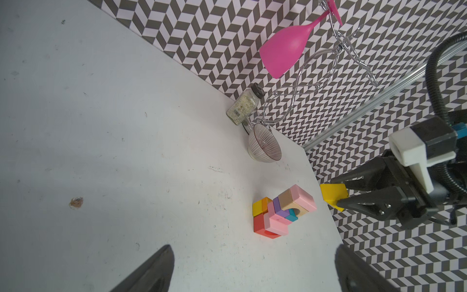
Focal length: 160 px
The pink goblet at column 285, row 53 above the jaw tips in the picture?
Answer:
Yes.
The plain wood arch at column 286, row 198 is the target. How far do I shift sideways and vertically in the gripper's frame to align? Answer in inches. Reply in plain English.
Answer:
Shift 2.7 inches to the right and 4.5 inches down.
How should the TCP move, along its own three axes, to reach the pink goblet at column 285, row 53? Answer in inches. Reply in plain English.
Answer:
Measured from the fingertips in the gripper frame, the pink goblet at column 285, row 53 lies 3.3 inches to the right, 5.0 inches up and 15.2 inches forward.
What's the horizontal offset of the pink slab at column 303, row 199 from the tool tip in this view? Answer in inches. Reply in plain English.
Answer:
Maybe 3.8 inches to the right.
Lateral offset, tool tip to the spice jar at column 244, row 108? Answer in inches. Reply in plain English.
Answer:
About 0.6 inches to the left, I think.
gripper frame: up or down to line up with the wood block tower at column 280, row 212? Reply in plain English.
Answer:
Go down.
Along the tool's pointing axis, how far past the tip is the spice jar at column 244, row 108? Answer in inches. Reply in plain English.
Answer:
It's 16.1 inches.
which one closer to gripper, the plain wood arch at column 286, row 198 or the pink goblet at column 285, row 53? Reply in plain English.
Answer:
closer: the plain wood arch
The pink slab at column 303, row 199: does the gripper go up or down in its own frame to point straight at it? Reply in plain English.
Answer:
In the gripper's own frame, the vertical direction toward the pink slab at column 303, row 199 is down.
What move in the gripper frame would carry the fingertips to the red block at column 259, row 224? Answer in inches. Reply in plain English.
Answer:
The fingertips will meet the red block at column 259, row 224 after a gripper-frame move of 0.7 inches to the right, 6.9 inches down and 7.3 inches forward.
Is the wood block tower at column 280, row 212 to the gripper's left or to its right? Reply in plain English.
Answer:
I'm going with right.
